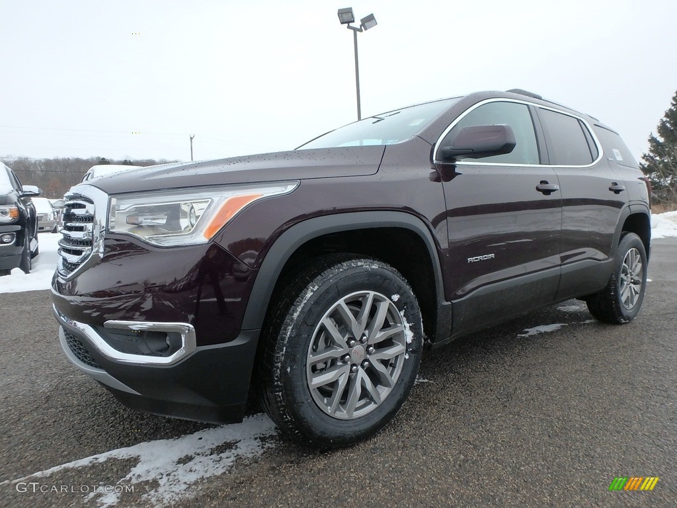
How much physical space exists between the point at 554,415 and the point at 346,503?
1.10m

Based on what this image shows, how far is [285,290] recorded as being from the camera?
1.57 meters

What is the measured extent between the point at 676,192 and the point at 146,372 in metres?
25.4

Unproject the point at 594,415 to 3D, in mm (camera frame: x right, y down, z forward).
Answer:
(1178, 743, 1872)

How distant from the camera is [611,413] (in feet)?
6.23

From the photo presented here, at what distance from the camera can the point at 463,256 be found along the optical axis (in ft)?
6.49

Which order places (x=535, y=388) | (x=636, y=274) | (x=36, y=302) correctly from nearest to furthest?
(x=535, y=388), (x=636, y=274), (x=36, y=302)

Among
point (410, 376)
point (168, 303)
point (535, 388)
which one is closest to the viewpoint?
point (168, 303)

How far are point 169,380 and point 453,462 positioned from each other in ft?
3.56

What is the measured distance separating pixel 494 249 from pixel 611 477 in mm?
1070

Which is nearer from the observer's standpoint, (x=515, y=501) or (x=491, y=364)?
(x=515, y=501)

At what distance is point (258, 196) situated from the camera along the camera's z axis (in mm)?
1455

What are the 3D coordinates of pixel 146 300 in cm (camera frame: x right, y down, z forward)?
(-63, 15, 134)

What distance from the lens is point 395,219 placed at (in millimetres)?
1738

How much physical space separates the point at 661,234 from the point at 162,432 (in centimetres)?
1355

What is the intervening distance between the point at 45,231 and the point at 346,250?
12292 millimetres

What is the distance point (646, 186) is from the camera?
139 inches

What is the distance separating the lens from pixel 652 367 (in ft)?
7.98

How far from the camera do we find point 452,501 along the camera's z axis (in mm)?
1354

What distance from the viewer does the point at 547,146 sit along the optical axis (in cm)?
267

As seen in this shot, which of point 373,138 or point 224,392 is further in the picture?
point 373,138

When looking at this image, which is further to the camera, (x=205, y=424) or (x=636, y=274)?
(x=636, y=274)

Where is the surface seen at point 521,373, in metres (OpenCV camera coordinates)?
(1.06, 0.69, 2.35)
